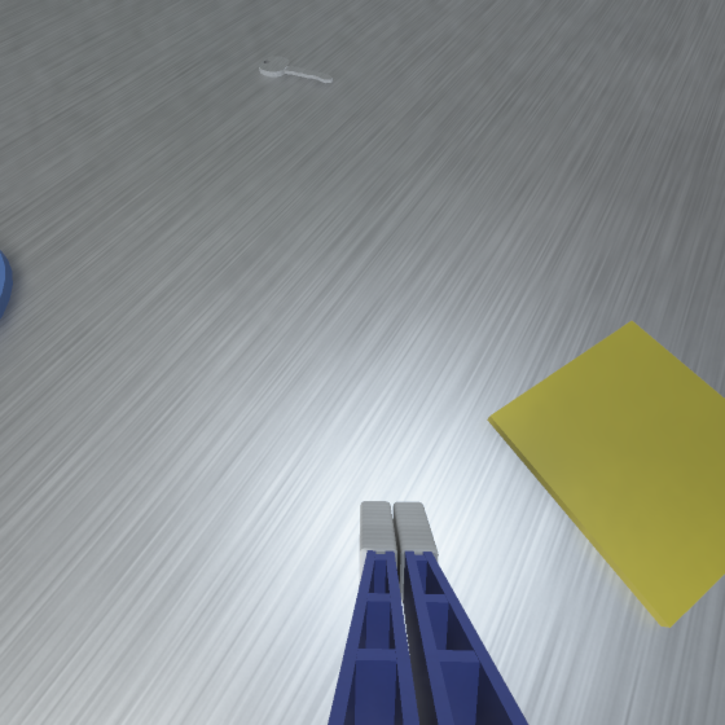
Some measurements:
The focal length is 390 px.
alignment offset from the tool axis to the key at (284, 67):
5.7 cm to the left and 21.0 cm up
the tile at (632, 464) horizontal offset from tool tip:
7.6 cm to the right
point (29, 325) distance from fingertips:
16.1 cm
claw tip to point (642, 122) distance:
25.0 cm
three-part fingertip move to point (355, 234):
1.2 cm to the left, 9.6 cm up and 7.6 cm forward
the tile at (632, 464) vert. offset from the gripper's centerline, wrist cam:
1.4 cm up
